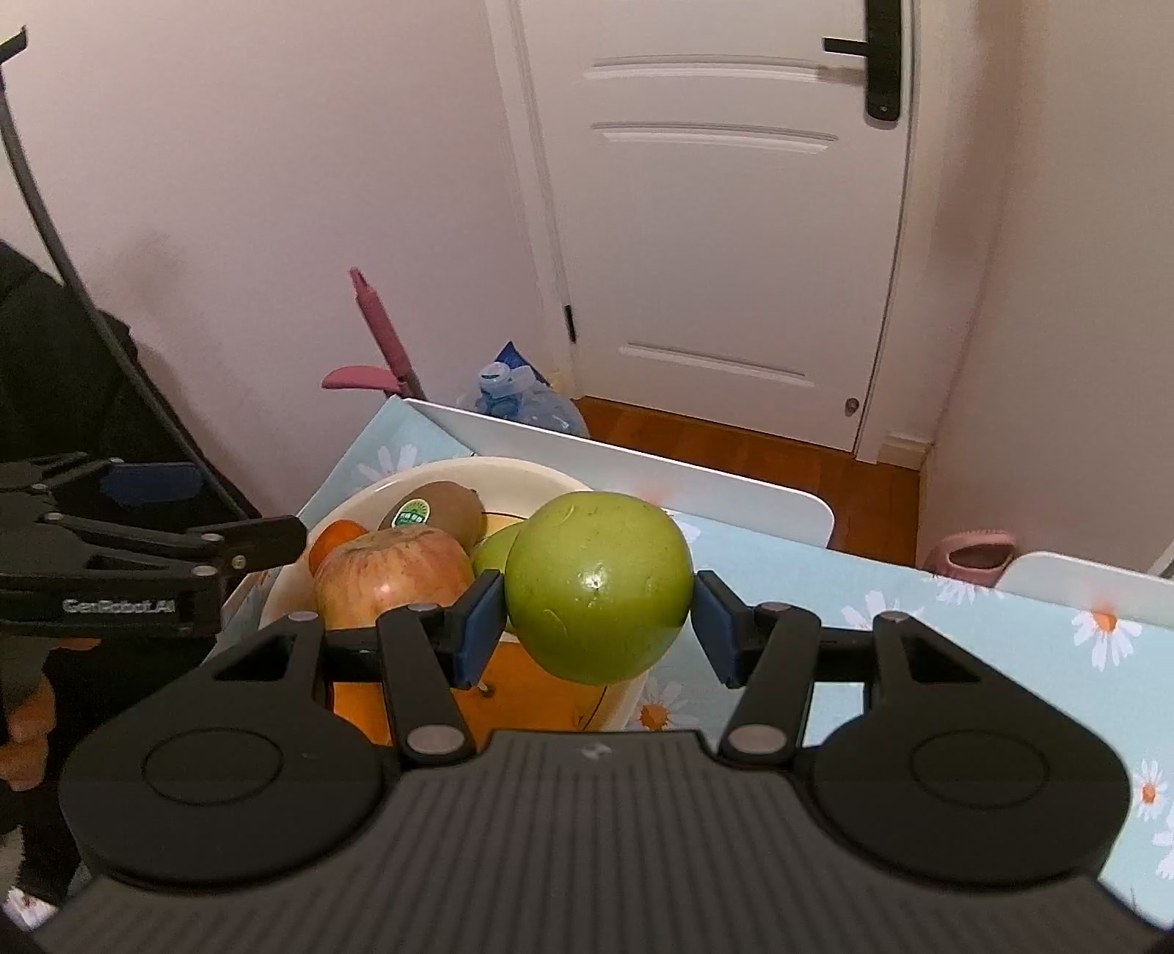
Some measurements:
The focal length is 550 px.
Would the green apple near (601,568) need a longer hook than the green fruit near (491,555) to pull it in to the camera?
No.
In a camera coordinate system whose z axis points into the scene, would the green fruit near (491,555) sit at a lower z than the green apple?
No.
